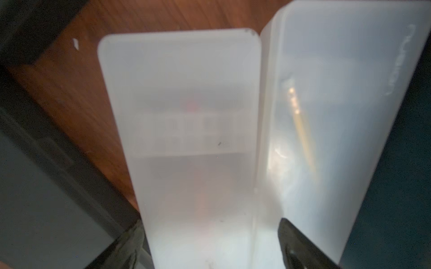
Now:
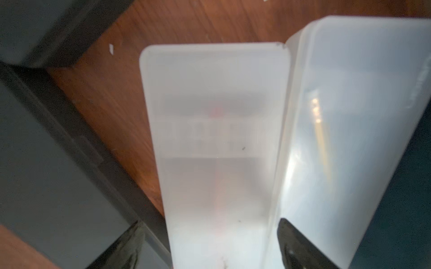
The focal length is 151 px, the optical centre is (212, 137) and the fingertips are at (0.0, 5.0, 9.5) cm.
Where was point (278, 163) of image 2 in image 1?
[258, 158]
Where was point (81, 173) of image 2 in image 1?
[47, 178]
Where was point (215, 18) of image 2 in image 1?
[185, 8]
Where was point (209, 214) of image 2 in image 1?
[191, 215]
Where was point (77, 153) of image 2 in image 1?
[41, 157]
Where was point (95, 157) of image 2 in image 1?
[63, 161]
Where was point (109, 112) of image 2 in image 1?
[79, 112]
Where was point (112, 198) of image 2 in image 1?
[85, 203]
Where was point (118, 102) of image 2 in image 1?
[88, 100]
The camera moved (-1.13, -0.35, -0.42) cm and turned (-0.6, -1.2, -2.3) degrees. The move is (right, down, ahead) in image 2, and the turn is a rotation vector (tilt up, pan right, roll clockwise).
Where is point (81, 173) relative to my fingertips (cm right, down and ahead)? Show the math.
Same point in image 1: (47, 178)
Lens distortion: small
Without the rotation = (47, 178) rotated by (0.6, 1.2, 2.3) degrees = (53, 169)
Shift in x = 53 - 81 = -28 px
Pixels from centre = 53 - 212 = -159 px
Depth = (focal length * move right - pixels from centre * move ahead) / shift = (151 * (-1.13) - (-159) * (-0.42)) / (-28) = (-170.63 - 66.78) / (-28) = -237.41 / (-28) = 8.5 cm
Right of the camera = (x - centre x) * depth / focal length = (81 - 212) * 8.5 / 151 = -7.4 cm
Down from the camera = (y - centre y) * depth / focal length = (173 - 137) * 8.5 / 151 = 2.0 cm
From the fingertips = (right, down, depth) - fingertips = (-7.4, 2.0, 8.5) - (0.0, 5.0, 9.5) = (-7.4, -3.0, -1.0) cm
If I closed now, would that point be between the fingertips? no
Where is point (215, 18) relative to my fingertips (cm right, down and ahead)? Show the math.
Same point in image 1: (185, 8)
Lens distortion: small
Without the rotation = (185, 8) rotated by (0.6, 1.2, 2.3) degrees = (193, 5)
Shift in x = 193 - 215 = -22 px
Pixels from centre = 193 - 212 = -19 px
Depth = (focal length * move right - pixels from centre * move ahead) / shift = (151 * (-1.13) - (-19) * (-0.42)) / (-22) = (-170.63 - 7.98) / (-22) = -178.61 / (-22) = 8.1 cm
Right of the camera: about 0.2 cm
Down from the camera: about -6.0 cm
From the fingertips = (right, down, depth) - fingertips = (0.2, -6.0, 8.1) - (0.0, 5.0, 9.5) = (0.2, -11.0, -1.4) cm
If I closed now, would that point be between the fingertips? no
